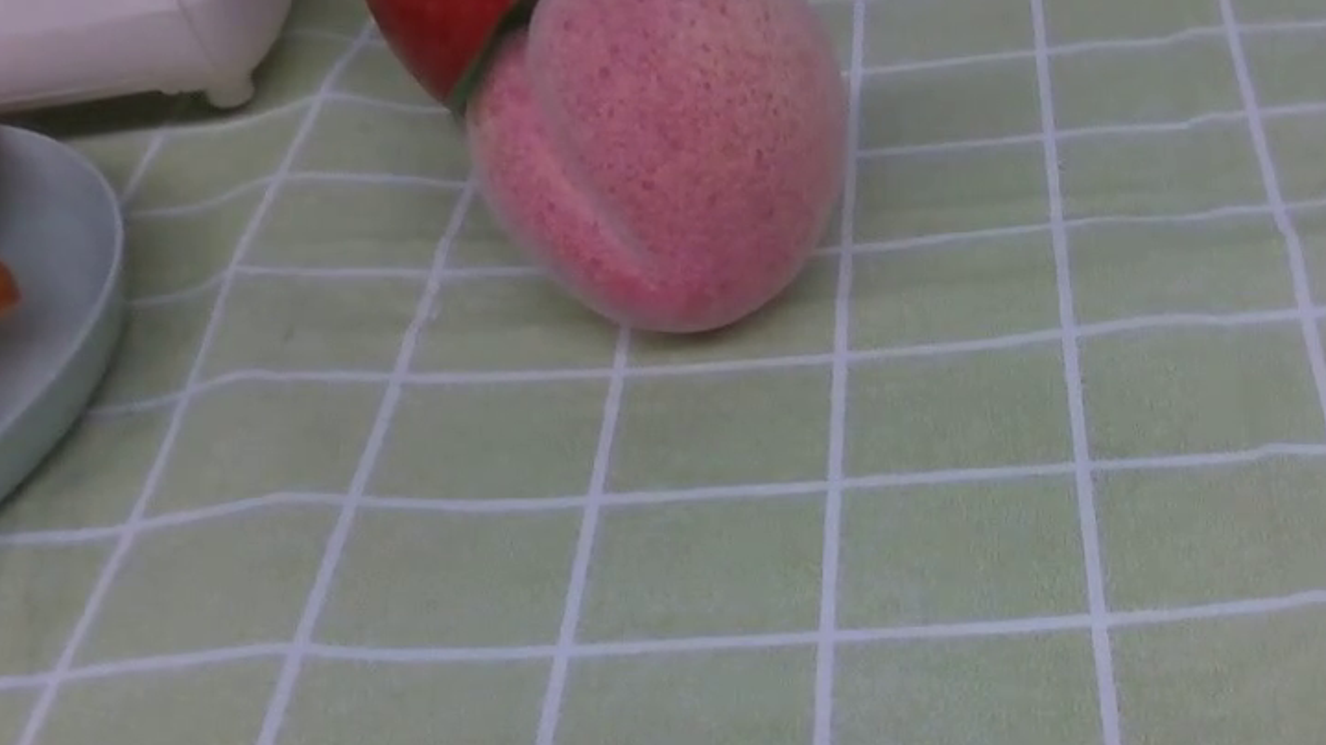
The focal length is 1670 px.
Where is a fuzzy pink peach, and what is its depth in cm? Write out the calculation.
Position in the image: (657, 120)
Edge pixels: (521, 34), (822, 234)
Span in the image = sqrt((822 - 521)^2 + (234 - 34)^2) = 361 px
Physical span ≈ 7.2 cm
Distance = focal length * physical span / span in the image = 1670 * 7.2 / 361 = 33.3 cm
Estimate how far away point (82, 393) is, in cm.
36.9
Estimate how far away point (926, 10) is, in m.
0.462
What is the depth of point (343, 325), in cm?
38.6
